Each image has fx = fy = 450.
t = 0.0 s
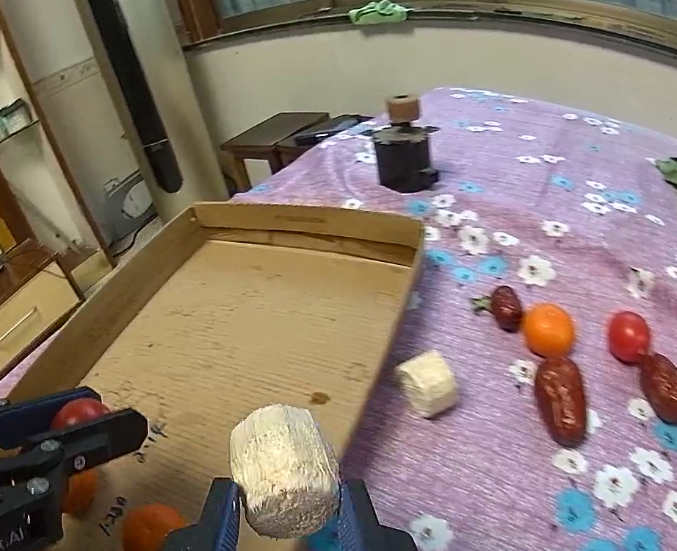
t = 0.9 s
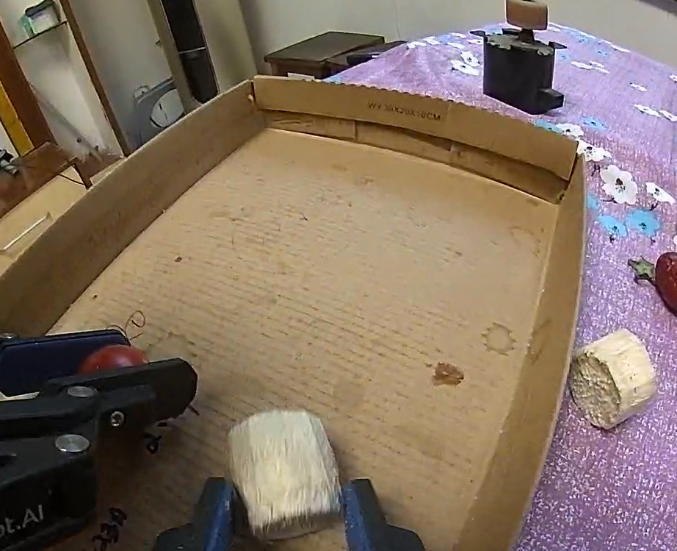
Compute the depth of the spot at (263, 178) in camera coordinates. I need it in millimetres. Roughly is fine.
248 millimeters.
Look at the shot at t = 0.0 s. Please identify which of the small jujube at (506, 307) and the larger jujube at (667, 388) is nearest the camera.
The larger jujube.
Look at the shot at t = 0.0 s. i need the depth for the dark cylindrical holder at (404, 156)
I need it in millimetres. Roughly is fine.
424 millimeters.
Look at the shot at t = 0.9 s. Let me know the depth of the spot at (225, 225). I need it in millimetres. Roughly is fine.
219 millimeters.
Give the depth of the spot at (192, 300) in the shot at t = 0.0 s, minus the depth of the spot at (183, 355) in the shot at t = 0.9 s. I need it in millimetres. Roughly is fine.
166 millimeters.
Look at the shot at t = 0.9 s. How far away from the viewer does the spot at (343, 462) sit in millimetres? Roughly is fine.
133 millimeters.
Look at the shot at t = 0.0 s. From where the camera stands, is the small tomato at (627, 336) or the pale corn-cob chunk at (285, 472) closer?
The pale corn-cob chunk.
